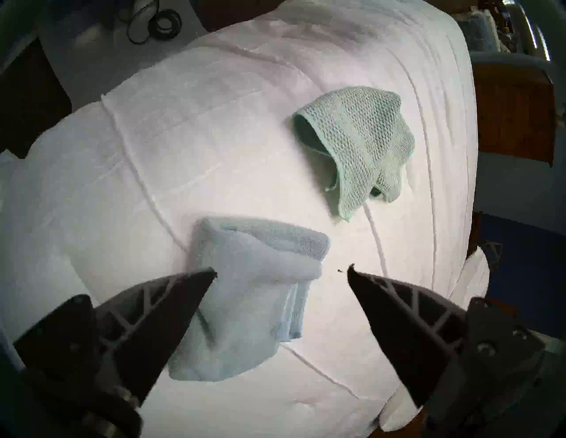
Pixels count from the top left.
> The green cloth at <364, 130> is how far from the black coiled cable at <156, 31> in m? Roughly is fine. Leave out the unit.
0.82
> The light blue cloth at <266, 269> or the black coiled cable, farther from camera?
black coiled cable
